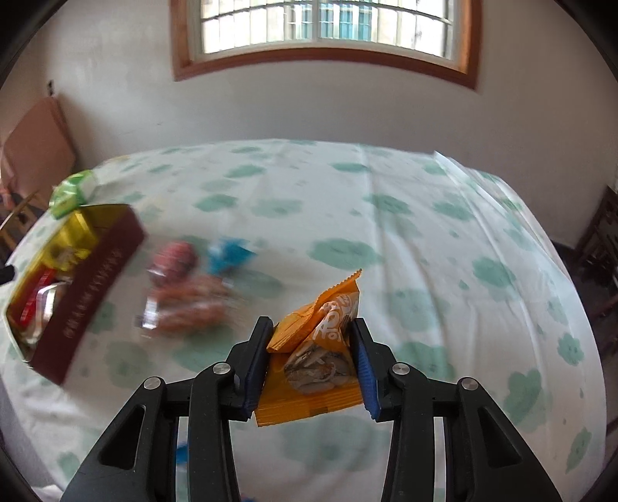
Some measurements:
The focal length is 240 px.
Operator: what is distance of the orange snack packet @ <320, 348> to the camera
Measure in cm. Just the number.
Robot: 9.7
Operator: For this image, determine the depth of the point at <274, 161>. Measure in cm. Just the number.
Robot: 40.7
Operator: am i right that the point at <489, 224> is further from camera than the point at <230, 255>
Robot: Yes
